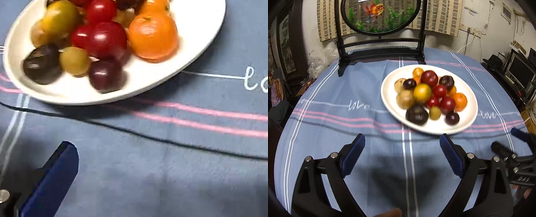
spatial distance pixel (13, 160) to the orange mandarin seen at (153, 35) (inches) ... 7
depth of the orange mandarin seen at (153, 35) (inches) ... 8
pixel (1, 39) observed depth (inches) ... 12
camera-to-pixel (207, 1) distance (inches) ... 9
